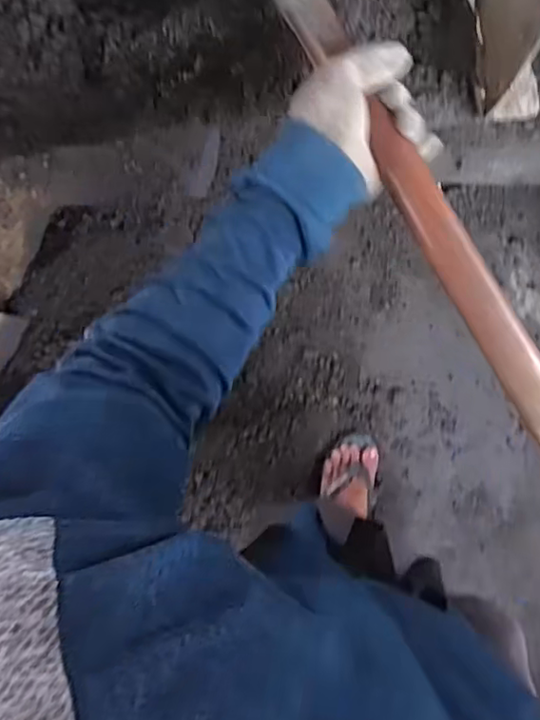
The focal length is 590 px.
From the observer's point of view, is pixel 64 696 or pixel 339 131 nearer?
pixel 64 696

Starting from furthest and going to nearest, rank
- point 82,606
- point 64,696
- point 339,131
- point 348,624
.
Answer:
point 339,131 > point 348,624 > point 82,606 > point 64,696

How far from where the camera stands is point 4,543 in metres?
0.226

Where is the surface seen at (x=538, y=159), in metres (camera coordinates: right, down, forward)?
(0.627, -0.470, 1.232)

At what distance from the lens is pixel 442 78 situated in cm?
54.7

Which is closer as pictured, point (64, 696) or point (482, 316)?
point (64, 696)

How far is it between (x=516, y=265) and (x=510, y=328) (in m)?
0.961

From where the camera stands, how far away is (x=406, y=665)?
0.300 m

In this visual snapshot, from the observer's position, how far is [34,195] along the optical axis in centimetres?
126.4

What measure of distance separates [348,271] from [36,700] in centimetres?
120.3

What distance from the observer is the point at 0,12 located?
56.4 centimetres

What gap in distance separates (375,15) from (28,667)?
0.578 m

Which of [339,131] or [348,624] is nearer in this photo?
[348,624]

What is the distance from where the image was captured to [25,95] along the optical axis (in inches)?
23.03

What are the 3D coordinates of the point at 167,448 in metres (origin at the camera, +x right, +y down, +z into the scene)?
(-0.055, 0.044, 0.392)

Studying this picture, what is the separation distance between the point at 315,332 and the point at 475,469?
44.6cm

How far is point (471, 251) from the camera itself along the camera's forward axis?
0.423m

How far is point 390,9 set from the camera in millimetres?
544

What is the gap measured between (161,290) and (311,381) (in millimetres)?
922

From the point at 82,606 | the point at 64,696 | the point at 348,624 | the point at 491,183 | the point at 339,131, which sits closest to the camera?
the point at 64,696

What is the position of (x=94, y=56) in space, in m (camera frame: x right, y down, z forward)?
(-0.170, -0.305, 0.569)

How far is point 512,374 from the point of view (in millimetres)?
426

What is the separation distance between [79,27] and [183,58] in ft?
0.366
